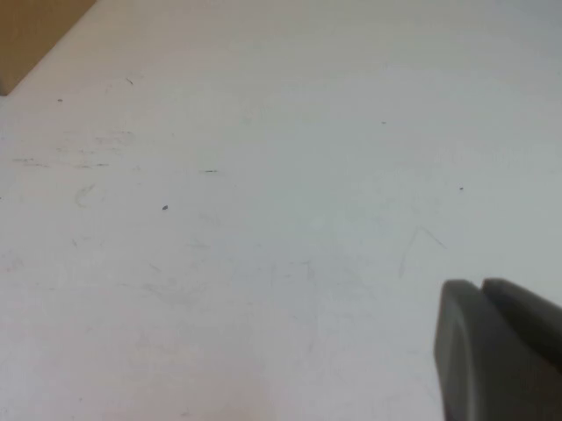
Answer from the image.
Q: hey which is further back, the point at column 154, row 398 or the point at column 481, row 208
A: point at column 481, row 208
Q: The point at column 136, row 310 and the point at column 139, row 190: how much farther off is the second one? (Unit: inches)
A: 3.0
Q: Is the point at column 256, row 304 further away from the camera than the point at column 499, row 324? Answer yes or no.
A: Yes.
Q: How far back from the lens is the point at column 347, row 370? (Unit: inches)
A: 10.1
